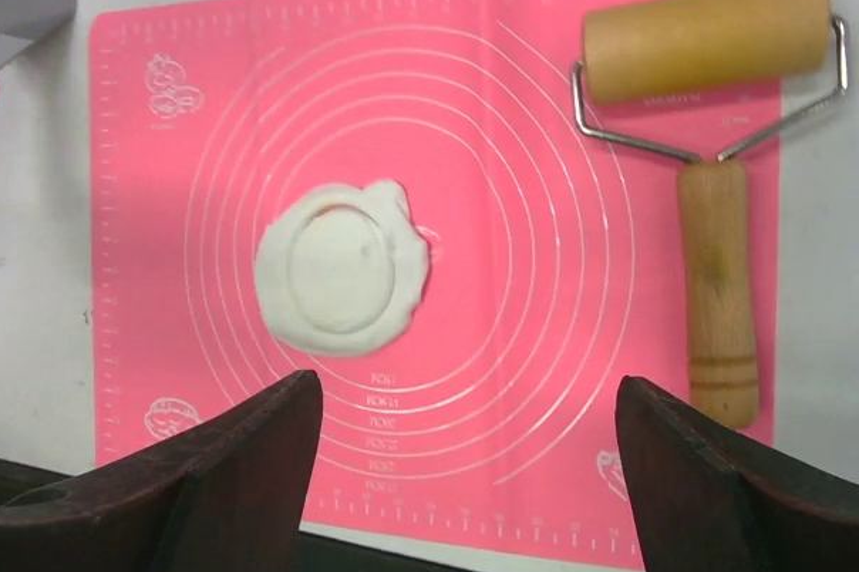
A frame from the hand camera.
- Sighting down the gripper, is the brown wooden rolling pin at pixel [728, 34] within 5 centimetres of that line? Answer yes or no.
- no
